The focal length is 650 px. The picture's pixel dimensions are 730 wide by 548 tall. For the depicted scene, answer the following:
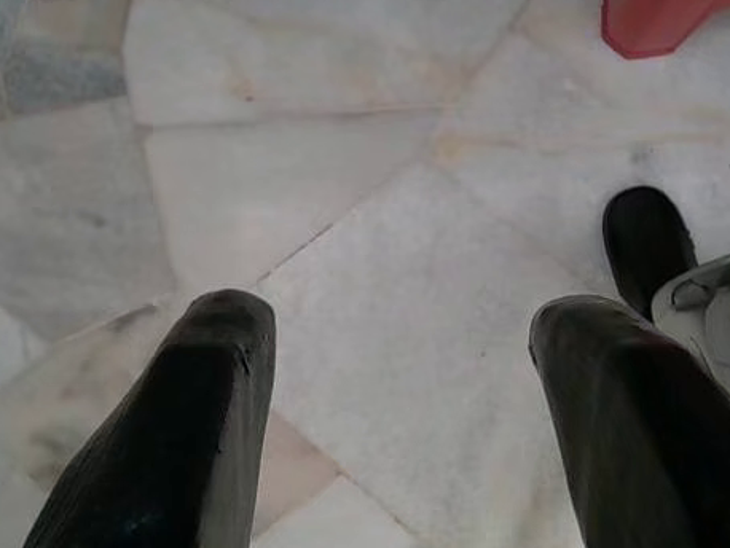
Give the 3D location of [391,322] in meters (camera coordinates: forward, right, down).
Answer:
(0.682, 0.028, 0.051)

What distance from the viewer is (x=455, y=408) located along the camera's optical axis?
67.4cm

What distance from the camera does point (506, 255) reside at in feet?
2.124

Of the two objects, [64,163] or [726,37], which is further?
[64,163]

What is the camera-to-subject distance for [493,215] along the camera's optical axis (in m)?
0.646

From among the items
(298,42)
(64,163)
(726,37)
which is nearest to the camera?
(726,37)

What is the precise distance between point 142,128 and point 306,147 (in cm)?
19.6

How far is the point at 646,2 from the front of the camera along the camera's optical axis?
49.8cm

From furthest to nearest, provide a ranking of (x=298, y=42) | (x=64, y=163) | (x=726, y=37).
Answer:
(x=64, y=163)
(x=298, y=42)
(x=726, y=37)

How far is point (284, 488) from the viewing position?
735 mm

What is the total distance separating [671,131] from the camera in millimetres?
606

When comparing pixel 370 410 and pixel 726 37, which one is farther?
pixel 370 410

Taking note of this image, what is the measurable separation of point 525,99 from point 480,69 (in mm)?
52

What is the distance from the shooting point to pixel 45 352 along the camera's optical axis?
80.4 cm

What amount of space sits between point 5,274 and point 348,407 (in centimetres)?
46.4

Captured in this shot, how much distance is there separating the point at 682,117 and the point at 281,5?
1.343 ft

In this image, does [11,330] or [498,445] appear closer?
[498,445]

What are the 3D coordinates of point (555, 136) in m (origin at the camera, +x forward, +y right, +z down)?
(0.626, 0.183, -0.132)

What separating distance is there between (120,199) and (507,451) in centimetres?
51.0

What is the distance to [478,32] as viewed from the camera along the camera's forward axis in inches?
24.89

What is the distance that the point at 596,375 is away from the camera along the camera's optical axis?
0.079 meters

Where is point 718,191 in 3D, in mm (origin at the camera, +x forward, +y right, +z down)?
(604, 328, -76)

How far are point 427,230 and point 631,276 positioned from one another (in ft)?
0.650
